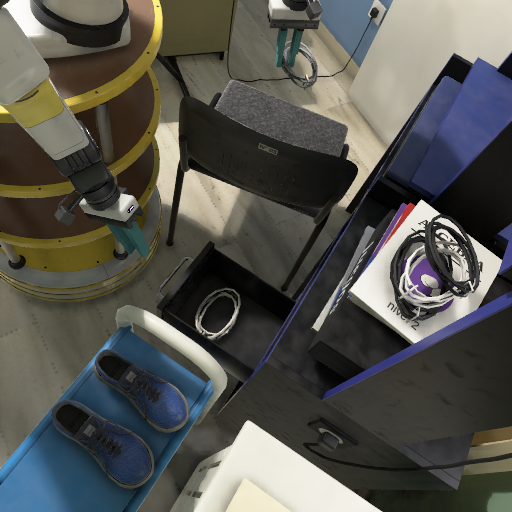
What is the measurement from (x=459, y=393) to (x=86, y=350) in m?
1.232

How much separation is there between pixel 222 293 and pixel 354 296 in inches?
18.13

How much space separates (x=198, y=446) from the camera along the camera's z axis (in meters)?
1.383

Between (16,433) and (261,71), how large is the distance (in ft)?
6.145

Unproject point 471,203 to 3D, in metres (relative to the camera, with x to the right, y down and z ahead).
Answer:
(0.430, -0.105, 0.881)

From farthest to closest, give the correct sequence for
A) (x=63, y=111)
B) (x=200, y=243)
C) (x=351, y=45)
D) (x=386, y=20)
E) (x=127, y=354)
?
(x=351, y=45)
(x=386, y=20)
(x=200, y=243)
(x=127, y=354)
(x=63, y=111)

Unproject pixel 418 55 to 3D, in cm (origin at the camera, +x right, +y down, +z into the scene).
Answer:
(67.0, -82.7, 182.2)

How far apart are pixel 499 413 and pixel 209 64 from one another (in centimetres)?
207.7

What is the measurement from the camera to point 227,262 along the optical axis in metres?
1.076

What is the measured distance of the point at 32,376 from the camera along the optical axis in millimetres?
1379

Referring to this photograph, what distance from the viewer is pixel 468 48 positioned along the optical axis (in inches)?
64.15

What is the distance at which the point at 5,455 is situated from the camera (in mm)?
1270

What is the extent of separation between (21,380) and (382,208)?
118.5 cm

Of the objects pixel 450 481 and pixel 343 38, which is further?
pixel 343 38

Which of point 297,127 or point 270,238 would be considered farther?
point 270,238

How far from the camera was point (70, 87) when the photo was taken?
78.3 centimetres

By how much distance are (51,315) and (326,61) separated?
1860 millimetres

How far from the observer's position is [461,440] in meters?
0.796

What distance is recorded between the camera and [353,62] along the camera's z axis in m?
2.292

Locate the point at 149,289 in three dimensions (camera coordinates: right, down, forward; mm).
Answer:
(-382, 120, 1585)

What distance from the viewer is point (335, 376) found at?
0.803 m

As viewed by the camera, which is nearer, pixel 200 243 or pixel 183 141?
pixel 183 141

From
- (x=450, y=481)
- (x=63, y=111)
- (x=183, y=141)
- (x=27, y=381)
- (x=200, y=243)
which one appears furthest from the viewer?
(x=200, y=243)
